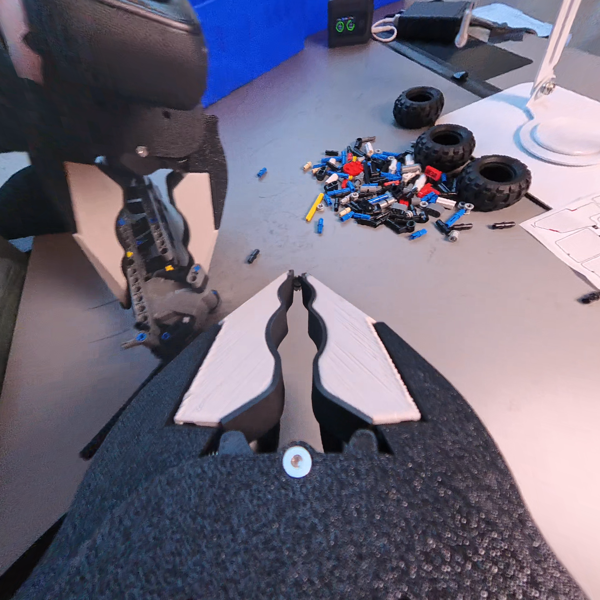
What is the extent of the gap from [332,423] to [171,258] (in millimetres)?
173

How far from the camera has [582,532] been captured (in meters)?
0.127

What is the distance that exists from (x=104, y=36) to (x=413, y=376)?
124 mm

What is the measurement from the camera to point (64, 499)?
0.163m

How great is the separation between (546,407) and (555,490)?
0.044 meters

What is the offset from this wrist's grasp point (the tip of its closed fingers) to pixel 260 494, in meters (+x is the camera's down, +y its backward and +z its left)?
(0.051, 0.106, 0.007)

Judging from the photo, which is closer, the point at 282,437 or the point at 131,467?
the point at 131,467

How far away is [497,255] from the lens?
8.28 inches

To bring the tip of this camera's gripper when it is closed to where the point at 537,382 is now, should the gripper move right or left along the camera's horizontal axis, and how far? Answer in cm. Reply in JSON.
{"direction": "right", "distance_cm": 15.2}

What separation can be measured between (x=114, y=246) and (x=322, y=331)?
0.157 metres

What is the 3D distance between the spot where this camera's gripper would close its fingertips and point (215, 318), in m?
0.100

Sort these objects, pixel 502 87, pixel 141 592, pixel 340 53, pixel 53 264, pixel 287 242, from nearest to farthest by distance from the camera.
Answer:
pixel 141 592
pixel 287 242
pixel 53 264
pixel 502 87
pixel 340 53

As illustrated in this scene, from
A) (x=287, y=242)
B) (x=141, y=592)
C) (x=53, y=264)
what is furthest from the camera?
(x=53, y=264)

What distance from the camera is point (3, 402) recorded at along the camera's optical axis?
201 mm

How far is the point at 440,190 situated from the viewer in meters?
0.252

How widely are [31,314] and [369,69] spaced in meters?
0.554

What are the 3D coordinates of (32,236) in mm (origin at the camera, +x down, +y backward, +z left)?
(-79, -316, 335)

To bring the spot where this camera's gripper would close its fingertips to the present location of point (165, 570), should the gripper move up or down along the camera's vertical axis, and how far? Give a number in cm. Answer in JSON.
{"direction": "down", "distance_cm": 5.6}

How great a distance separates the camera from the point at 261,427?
0.242ft

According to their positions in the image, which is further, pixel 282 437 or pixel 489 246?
pixel 489 246

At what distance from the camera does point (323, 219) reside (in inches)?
10.08

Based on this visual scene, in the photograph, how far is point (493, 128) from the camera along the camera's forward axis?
0.285 metres

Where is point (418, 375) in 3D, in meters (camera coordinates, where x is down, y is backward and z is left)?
(0.023, -0.075, -0.036)

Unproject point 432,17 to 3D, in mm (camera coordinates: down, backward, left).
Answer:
(-453, -404, -213)

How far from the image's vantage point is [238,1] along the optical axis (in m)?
0.346

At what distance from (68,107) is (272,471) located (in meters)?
0.186

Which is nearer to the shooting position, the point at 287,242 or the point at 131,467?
the point at 131,467
